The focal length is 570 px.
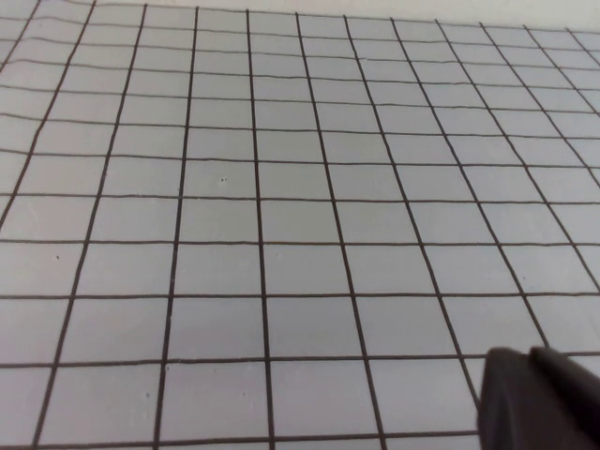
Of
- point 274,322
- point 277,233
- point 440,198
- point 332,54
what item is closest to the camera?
point 274,322

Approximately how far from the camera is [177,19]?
59.8 centimetres

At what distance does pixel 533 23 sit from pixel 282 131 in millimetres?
428

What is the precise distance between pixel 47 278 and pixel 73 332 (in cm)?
4.4

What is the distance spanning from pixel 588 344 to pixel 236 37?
432 millimetres

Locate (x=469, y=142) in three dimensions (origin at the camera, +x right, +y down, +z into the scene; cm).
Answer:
(15.3, -8.5, 51.1)

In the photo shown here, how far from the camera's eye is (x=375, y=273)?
1.250 feet

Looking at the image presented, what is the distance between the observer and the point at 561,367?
104 millimetres

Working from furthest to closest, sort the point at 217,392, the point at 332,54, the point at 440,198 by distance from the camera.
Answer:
the point at 332,54 > the point at 440,198 > the point at 217,392

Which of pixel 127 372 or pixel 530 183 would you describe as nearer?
pixel 127 372

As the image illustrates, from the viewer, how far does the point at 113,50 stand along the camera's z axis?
21.06 inches

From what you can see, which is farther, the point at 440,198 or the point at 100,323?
the point at 440,198

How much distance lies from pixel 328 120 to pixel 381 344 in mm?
235

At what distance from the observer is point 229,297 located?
0.349m

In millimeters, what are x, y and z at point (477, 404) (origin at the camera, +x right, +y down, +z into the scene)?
(100, 94, 321)

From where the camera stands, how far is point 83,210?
383mm

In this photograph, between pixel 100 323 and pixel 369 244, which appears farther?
pixel 369 244

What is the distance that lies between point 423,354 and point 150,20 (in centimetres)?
44.5

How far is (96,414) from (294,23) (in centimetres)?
48.3

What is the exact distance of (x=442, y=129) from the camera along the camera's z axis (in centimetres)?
52.0

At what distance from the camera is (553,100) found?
590 mm

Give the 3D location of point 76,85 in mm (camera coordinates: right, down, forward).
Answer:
(-188, -128, 485)

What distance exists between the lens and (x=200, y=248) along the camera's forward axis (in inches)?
14.71
